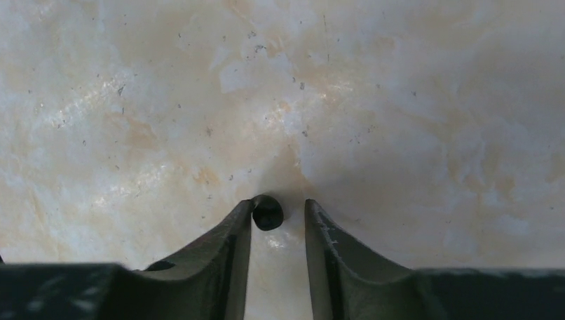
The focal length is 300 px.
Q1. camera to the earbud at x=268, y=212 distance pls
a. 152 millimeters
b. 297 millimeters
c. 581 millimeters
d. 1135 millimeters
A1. a. 152 millimeters

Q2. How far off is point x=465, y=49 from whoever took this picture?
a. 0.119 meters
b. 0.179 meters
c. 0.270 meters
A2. a. 0.119 meters

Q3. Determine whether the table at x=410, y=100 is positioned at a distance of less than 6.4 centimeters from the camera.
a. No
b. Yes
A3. a. No

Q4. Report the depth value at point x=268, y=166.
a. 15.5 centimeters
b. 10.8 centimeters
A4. a. 15.5 centimeters

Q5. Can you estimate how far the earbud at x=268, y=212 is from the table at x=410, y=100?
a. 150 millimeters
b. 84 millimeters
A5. b. 84 millimeters

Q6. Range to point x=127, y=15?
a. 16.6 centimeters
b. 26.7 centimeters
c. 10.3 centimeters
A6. a. 16.6 centimeters

